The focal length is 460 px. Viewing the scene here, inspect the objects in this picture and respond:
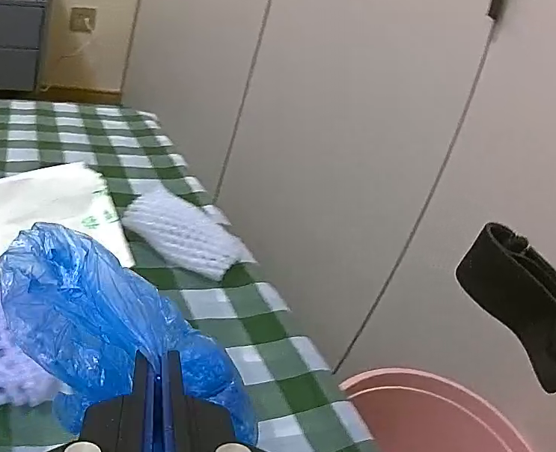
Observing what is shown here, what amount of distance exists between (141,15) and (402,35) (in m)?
1.164

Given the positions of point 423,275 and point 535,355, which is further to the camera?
point 423,275

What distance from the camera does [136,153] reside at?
0.497m

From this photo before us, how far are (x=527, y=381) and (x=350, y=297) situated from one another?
0.856 ft

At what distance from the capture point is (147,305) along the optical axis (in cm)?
13.0

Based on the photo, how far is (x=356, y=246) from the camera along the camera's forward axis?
1.861 ft

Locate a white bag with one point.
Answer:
(47, 218)

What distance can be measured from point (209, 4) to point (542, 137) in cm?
79.5

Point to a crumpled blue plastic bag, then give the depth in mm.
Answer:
(96, 315), 117 mm

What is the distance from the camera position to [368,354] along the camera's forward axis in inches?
21.16

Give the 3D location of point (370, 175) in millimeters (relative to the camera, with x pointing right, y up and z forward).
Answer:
(113, 61, 552)

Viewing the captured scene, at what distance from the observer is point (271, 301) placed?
33.5 centimetres

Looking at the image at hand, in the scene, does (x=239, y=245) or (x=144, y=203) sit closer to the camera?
(x=144, y=203)

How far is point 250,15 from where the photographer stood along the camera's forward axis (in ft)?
2.585

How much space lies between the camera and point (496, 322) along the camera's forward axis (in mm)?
397

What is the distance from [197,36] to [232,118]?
0.283 m

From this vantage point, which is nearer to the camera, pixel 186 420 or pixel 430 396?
pixel 186 420

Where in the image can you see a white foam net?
[185,240]

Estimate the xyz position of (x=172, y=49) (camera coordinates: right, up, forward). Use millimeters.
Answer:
(-257, 466, 1126)

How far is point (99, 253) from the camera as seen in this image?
0.439ft
